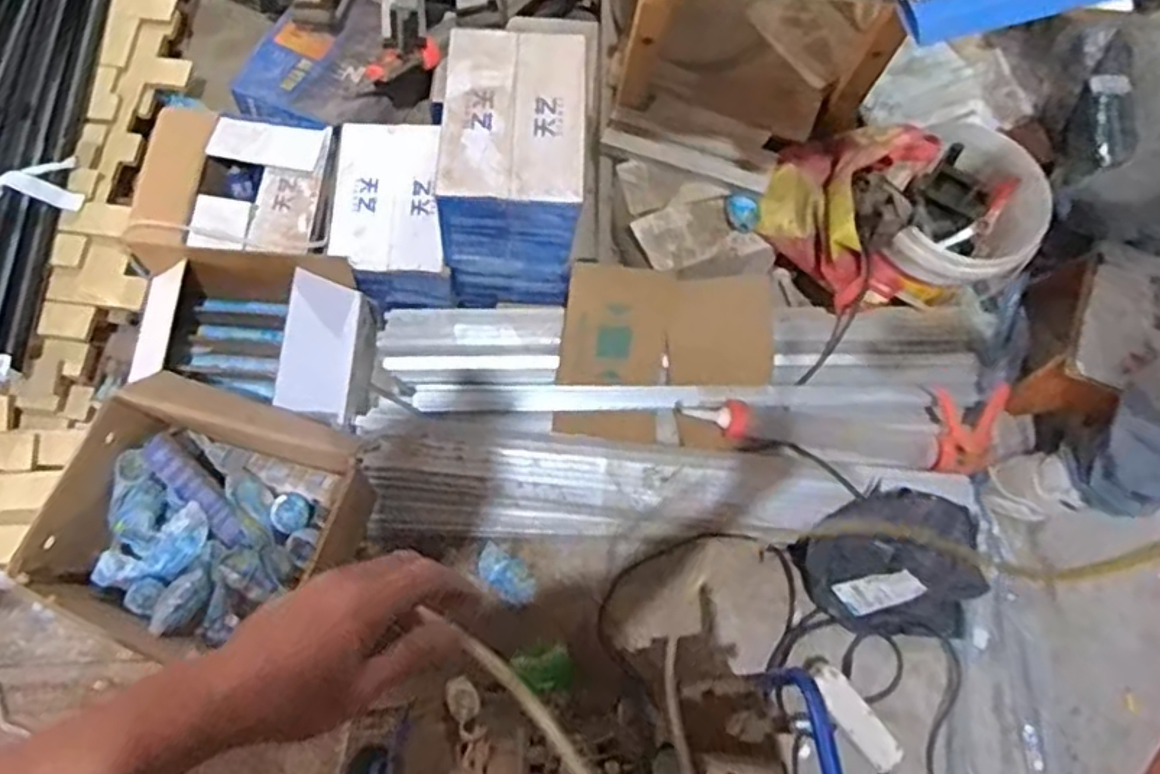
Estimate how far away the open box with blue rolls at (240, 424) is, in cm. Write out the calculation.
Endpoints: (89, 424), (350, 560)
Actual span ≈ 40.5 cm
Span in pixels = √((350 − 89)² + (560 − 424)²) = 294 px
Focal length ≈ 820 px
Distance from the camera = focal length × actual span ÷ span in pixels = 820 × 40.5 ÷ 294 = 113.0 cm
